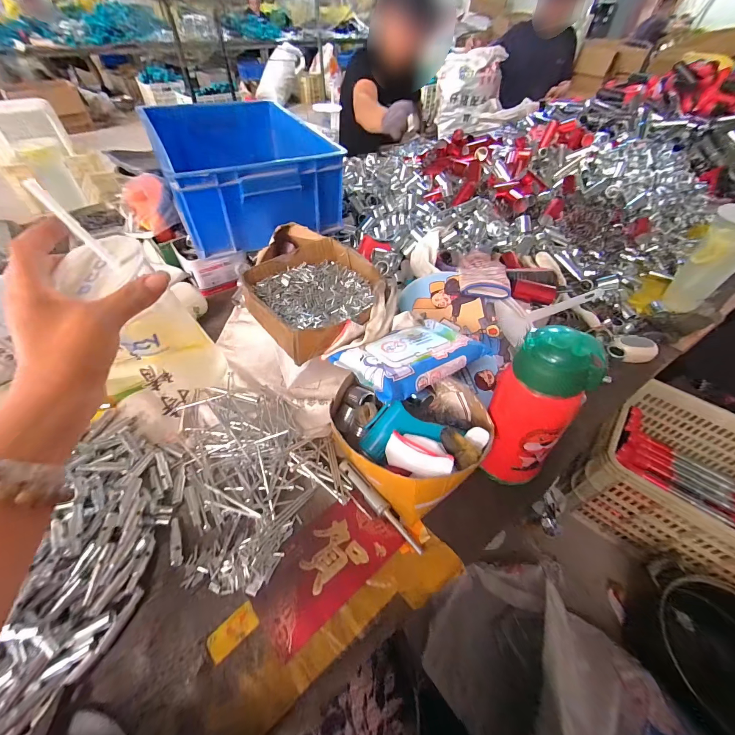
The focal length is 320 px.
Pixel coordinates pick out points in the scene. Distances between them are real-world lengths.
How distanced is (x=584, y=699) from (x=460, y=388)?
624mm

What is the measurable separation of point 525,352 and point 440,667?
2.620 ft

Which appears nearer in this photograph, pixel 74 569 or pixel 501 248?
pixel 74 569

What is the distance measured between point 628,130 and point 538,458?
1218mm

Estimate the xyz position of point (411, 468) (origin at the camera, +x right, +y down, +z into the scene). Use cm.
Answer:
(4.6, 10.4, 33.6)

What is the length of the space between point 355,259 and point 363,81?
1.028 m

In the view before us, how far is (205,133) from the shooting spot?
78.4 centimetres

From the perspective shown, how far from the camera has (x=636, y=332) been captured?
1.944 ft

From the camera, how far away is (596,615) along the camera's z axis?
0.825 meters

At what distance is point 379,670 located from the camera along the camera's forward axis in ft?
1.181

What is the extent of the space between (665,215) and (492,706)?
1.194 m

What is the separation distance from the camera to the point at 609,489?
0.802m

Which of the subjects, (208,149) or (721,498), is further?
(721,498)

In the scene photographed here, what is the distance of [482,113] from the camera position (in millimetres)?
1873

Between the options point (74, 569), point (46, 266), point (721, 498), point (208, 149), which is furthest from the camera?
point (721, 498)

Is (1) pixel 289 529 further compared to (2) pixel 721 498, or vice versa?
(2) pixel 721 498

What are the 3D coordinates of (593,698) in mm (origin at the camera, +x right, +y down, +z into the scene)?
(393, 576, 565)

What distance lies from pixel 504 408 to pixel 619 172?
95.0cm

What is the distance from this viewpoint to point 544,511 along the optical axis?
0.757 metres

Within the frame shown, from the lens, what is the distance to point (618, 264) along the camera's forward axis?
2.228 feet

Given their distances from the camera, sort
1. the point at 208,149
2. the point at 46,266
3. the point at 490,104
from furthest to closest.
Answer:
the point at 490,104 > the point at 208,149 > the point at 46,266

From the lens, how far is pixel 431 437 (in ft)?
1.151

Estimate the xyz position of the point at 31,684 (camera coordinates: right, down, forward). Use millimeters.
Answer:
(-286, 270, 276)
